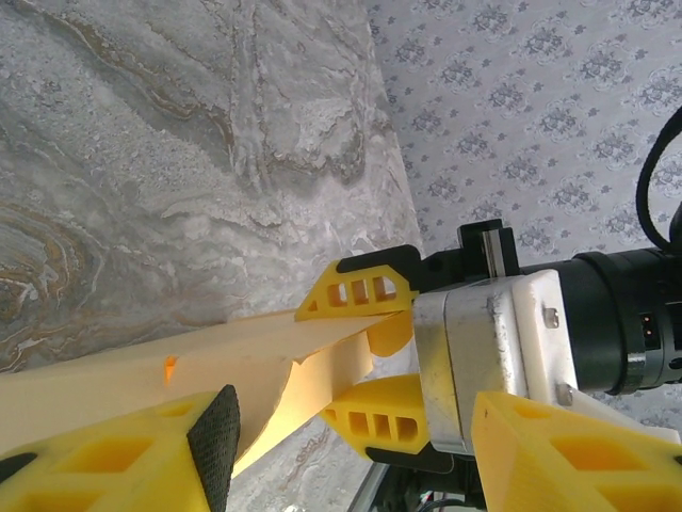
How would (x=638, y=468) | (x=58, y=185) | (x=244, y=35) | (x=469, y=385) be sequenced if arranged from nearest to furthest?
(x=638, y=468)
(x=469, y=385)
(x=58, y=185)
(x=244, y=35)

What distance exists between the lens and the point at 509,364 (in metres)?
0.10

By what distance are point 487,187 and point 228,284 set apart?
0.52m

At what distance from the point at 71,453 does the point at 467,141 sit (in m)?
0.70

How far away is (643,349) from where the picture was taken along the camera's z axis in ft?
0.51

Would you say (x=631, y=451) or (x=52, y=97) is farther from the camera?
(x=52, y=97)

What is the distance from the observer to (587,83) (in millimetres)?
590

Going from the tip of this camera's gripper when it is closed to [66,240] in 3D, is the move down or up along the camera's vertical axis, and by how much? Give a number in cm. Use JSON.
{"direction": "up", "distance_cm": 4.3}

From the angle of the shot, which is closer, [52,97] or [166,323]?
[52,97]

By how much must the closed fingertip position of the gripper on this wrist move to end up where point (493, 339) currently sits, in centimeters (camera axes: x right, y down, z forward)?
(3.3, -1.6, 0.4)

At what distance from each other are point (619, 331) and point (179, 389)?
155 mm

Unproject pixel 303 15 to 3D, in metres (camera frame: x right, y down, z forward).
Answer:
(-0.047, -0.264, 0.455)

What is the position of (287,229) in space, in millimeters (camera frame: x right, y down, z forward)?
(-52, -24, 370)

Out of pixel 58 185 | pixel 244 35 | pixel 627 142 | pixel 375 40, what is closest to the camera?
pixel 58 185

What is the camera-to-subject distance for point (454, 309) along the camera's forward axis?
10.2cm

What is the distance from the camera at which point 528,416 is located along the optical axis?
3.02 inches

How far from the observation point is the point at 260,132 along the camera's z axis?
0.36 m

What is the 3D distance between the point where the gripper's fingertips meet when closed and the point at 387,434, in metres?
0.10

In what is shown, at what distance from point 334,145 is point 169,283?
0.27 metres

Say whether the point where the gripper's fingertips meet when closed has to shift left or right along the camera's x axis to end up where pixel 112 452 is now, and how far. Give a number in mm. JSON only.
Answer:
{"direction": "left", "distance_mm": 42}

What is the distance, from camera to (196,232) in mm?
281

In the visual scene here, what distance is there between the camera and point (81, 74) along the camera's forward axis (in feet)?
0.74

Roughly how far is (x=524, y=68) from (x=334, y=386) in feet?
2.00

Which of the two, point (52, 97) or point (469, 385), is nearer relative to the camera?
point (469, 385)

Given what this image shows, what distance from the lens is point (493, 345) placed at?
0.10 meters

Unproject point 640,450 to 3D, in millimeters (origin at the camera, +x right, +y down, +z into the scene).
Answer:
(45, 30, 63)

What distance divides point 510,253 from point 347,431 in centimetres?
10.4
